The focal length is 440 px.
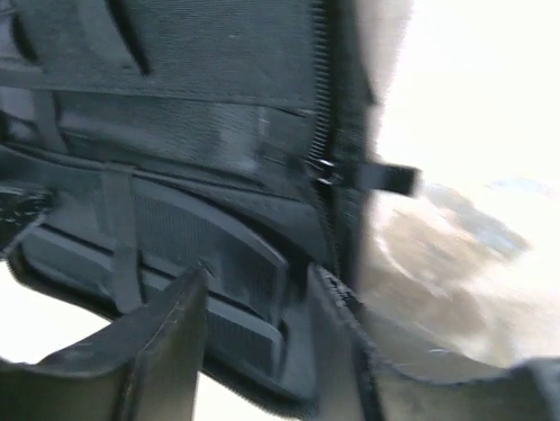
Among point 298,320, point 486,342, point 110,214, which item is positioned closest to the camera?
point 486,342

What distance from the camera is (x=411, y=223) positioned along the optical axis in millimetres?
135

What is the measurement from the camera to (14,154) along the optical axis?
0.23m

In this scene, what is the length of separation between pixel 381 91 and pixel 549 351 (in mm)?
86

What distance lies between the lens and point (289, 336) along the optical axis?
16.2cm

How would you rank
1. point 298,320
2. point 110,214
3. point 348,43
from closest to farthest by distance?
point 348,43 < point 298,320 < point 110,214

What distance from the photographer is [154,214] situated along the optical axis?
0.18 m

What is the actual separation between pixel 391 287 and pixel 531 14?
0.08 metres

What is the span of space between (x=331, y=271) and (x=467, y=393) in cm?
10.2

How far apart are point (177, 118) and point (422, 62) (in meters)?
0.08

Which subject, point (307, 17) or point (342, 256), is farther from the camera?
point (342, 256)

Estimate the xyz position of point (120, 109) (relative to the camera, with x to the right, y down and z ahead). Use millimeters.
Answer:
(-63, -40, 172)

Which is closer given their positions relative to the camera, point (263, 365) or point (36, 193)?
point (263, 365)

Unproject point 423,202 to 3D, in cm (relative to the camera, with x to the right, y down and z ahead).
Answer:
(4.2, -0.2, 13.1)

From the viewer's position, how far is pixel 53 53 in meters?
0.17

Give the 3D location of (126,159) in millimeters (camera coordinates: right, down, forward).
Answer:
(-65, -22, 185)

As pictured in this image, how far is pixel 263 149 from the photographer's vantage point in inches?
5.59

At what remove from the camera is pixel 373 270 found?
0.480 ft

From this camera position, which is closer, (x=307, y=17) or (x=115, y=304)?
(x=307, y=17)

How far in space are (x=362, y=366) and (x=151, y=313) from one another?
0.05m

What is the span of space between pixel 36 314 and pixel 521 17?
1.047 ft

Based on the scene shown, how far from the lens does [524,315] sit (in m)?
0.12

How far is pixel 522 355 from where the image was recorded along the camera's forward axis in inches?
5.04
